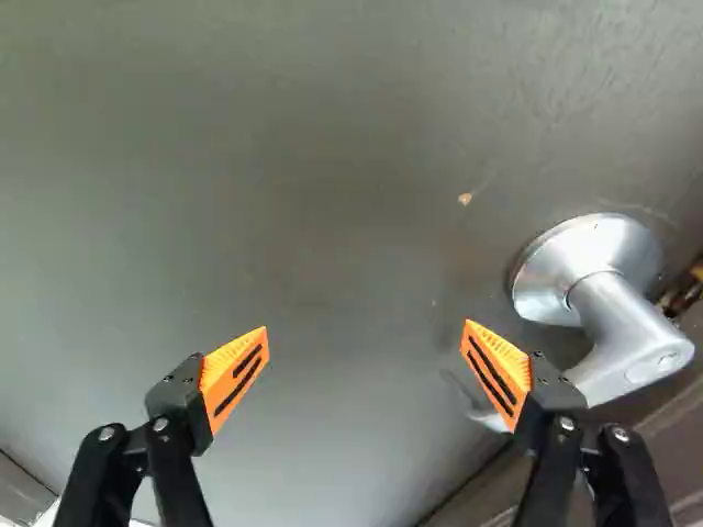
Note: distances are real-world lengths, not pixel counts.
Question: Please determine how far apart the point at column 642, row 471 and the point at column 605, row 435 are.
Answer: The Euclidean distance from the point at column 642, row 471 to the point at column 605, row 435 measures 1.8 cm.

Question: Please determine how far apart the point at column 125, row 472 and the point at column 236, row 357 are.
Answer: The Euclidean distance from the point at column 125, row 472 to the point at column 236, row 357 measures 6.0 cm.

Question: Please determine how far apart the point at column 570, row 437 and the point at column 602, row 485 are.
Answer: The Euclidean distance from the point at column 570, row 437 to the point at column 602, row 485 measures 2.5 cm.

